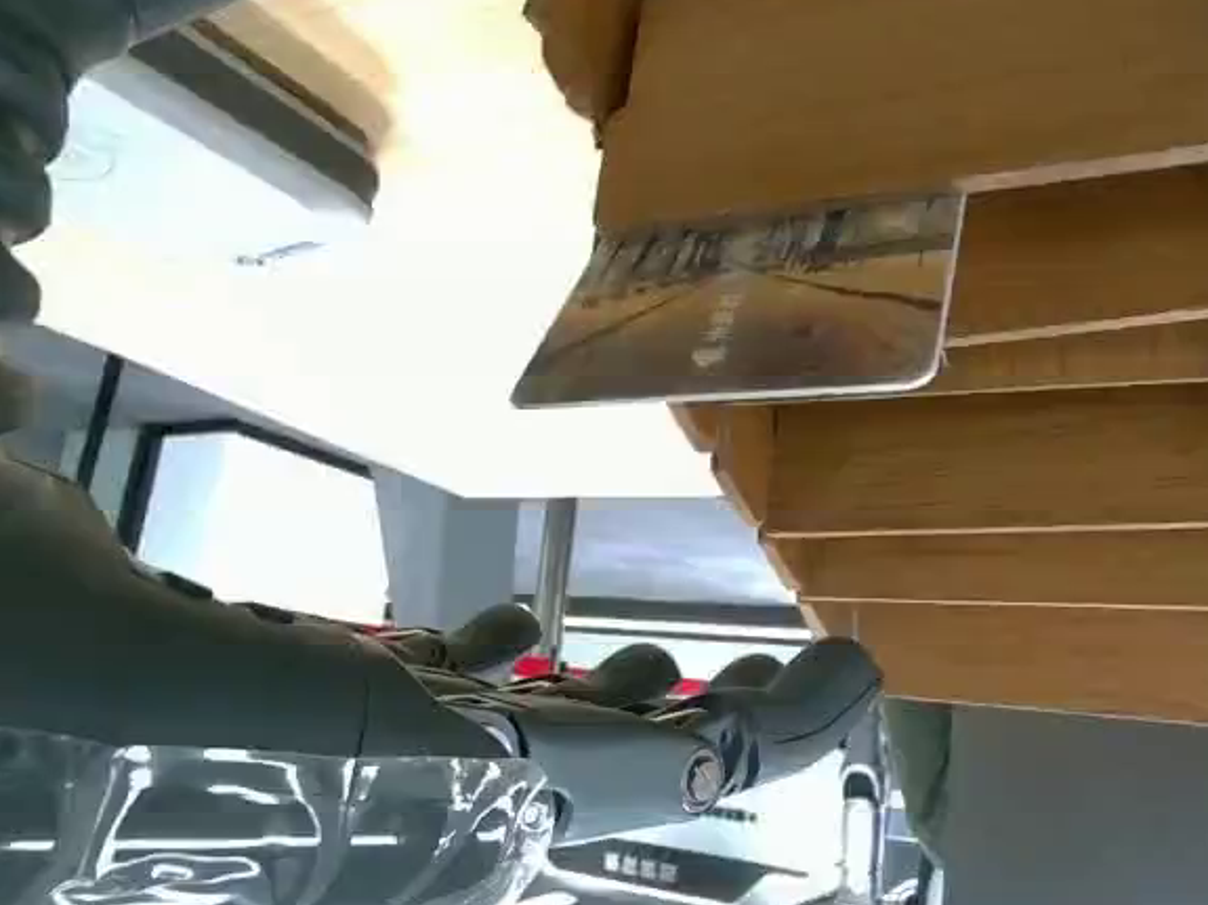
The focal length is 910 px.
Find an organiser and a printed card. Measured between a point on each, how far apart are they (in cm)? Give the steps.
Organiser: pixel (1125, 66), depth ≈ 11.4 cm
Printed card: pixel (746, 307), depth ≈ 11.8 cm
Difference in the image plane ≈ 5.6 cm
Depth difference = 11.8 - 11.4 = 0.4 cm
Distance = √(difference in the image plane² + depth difference²) = √(5.6² + 0.4²) = 5.6 cm
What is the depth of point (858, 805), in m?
2.02
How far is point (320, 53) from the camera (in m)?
0.24
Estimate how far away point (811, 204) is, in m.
0.13
